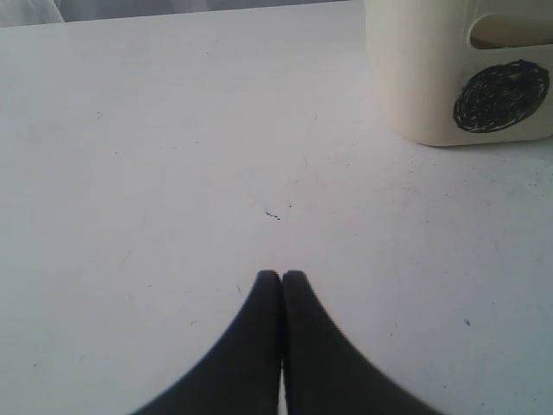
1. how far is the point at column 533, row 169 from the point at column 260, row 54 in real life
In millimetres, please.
342mm
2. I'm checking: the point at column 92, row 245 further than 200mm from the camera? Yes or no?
yes
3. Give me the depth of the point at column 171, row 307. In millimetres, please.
281mm
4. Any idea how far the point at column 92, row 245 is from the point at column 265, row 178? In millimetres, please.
147mm
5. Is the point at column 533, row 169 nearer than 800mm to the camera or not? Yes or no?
yes
